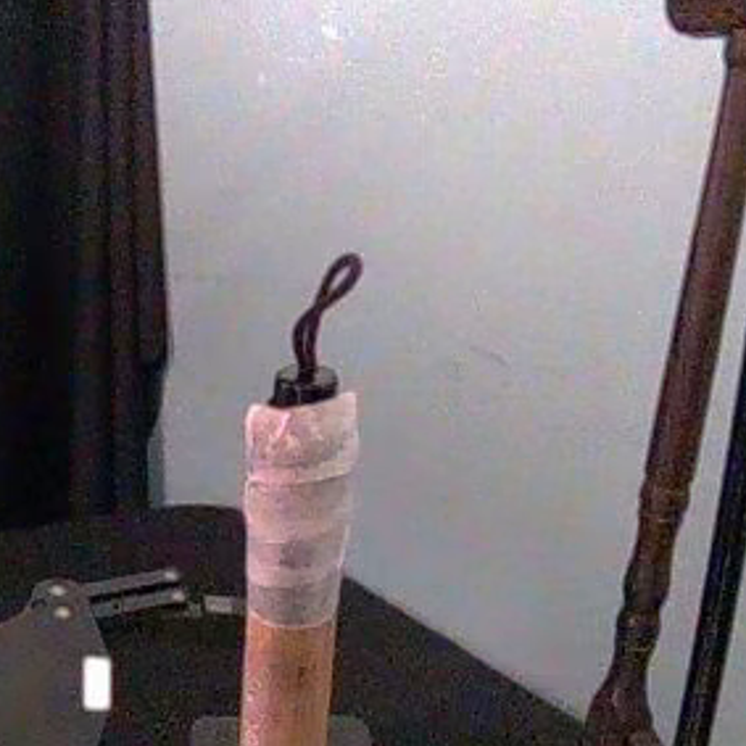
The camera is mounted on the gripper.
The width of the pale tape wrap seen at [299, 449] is 1.3 centimeters.
